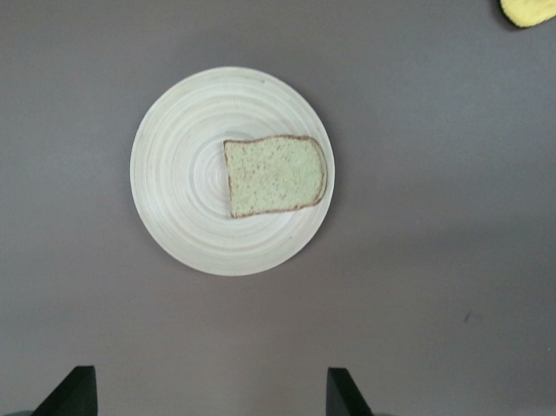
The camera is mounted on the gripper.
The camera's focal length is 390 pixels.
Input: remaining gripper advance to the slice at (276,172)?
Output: 16.0 in.
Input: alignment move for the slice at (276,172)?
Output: Right 2.7 in; up 5.0 in.
